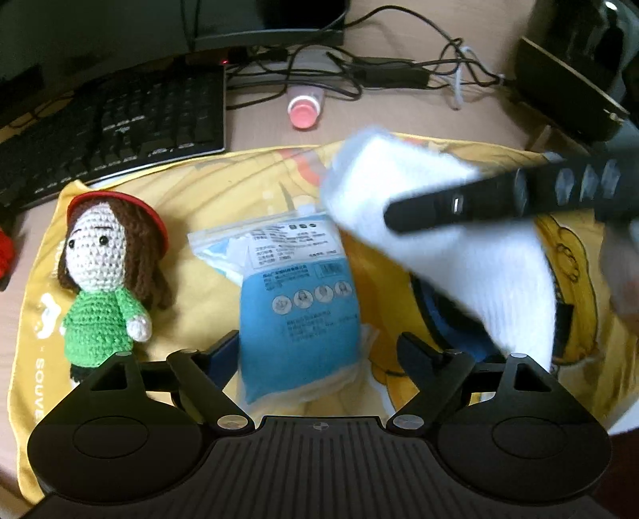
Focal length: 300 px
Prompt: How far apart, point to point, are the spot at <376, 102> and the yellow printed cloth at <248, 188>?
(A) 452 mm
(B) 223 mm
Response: (B) 223 mm

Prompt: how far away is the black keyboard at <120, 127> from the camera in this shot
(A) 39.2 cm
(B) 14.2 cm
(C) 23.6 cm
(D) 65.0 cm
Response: (C) 23.6 cm

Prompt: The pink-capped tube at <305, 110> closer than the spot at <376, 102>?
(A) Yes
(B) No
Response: (A) Yes

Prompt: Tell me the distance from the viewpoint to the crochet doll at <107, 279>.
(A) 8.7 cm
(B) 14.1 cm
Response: (B) 14.1 cm

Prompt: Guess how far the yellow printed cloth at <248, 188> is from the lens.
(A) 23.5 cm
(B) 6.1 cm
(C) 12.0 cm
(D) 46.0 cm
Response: (A) 23.5 cm

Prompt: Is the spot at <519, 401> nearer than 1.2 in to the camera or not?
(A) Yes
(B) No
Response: (B) No

